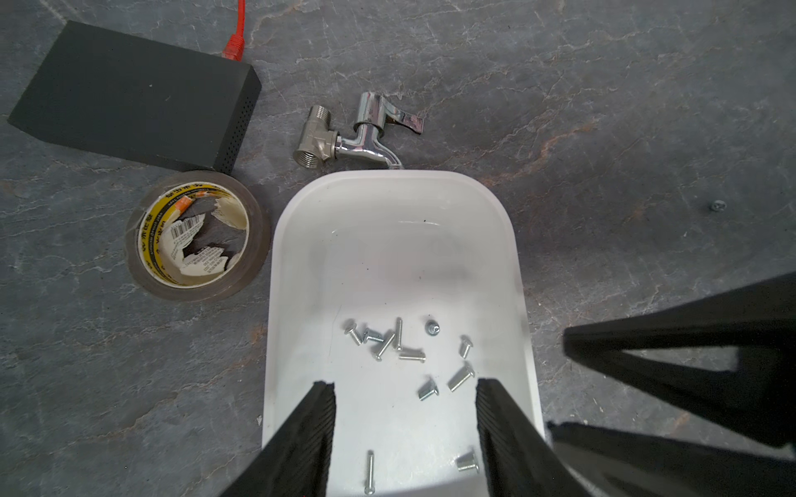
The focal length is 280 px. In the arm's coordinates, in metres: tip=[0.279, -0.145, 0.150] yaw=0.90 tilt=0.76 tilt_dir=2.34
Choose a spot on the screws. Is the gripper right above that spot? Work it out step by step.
Screws: pixel (399, 344)
Where the gripper would land: (382, 357)
Error right in the image: about 0.013 m
Error up in the image: about 0.009 m
Image right, in the arm's axes = (cos(yaw), sin(yaw)) = (cos(0.90), sin(0.90)) = (0.622, 0.783)
Image up, in the arm's axes = (-sin(yaw), cos(yaw)) = (-0.783, 0.622)
Move = error right * image right + error up * image up = 0.013 * (0.622, 0.783) + 0.009 * (-0.783, 0.622) = (0.001, 0.016) m
New position = tip + move = (0.279, -0.145) + (0.001, 0.016) = (0.280, -0.129) m
Distance to move = sqrt(0.001^2 + 0.016^2) = 0.016 m
Lined up (within 0.02 m)? 0.016 < 0.02, so yes
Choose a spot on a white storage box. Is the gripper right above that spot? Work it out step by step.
White storage box: pixel (388, 257)
Where the gripper would land: (382, 357)
Error right in the image: about 0.005 m
Error up in the image: about 0.076 m
Image right, in the arm's axes = (cos(yaw), sin(yaw)) = (cos(0.90), sin(0.90)) = (0.622, 0.783)
Image up, in the arm's axes = (-sin(yaw), cos(yaw)) = (-0.783, 0.622)
Move = error right * image right + error up * image up = 0.005 * (0.622, 0.783) + 0.076 * (-0.783, 0.622) = (-0.056, 0.051) m
New position = tip + move = (0.279, -0.145) + (-0.056, 0.051) = (0.223, -0.094) m
Distance to move = sqrt((-0.056)^2 + 0.051^2) = 0.076 m
Lined up (within 0.02 m)? 0.076 >= 0.02, so no
